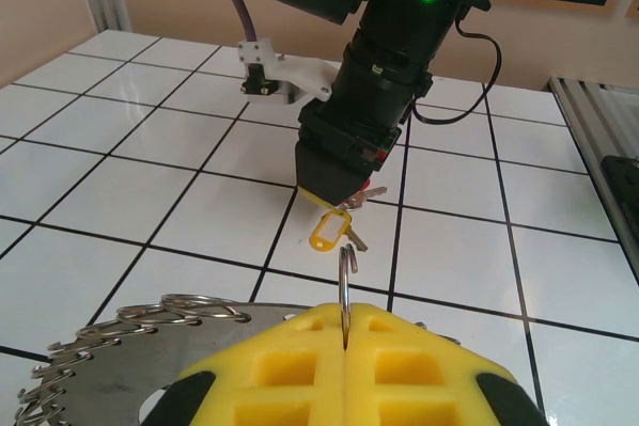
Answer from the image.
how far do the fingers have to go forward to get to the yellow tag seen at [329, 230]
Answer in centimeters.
approximately 24 centimeters
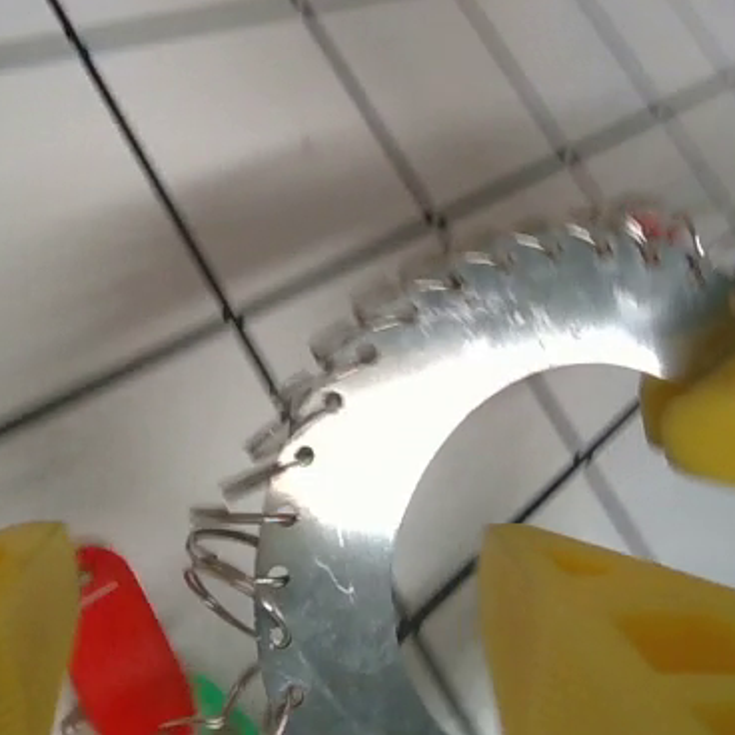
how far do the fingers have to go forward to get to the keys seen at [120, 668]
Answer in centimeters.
approximately 5 centimeters
